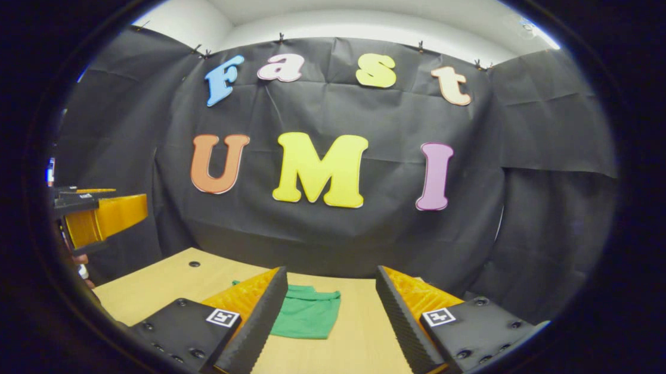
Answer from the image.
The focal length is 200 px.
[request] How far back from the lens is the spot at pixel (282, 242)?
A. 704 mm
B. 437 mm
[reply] A
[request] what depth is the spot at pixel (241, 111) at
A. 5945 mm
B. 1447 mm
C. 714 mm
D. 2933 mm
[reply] C
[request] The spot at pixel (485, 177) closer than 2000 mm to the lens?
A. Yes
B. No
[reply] A
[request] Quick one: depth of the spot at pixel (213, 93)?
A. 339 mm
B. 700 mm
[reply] B
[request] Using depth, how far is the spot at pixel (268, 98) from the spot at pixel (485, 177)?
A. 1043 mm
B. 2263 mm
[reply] A
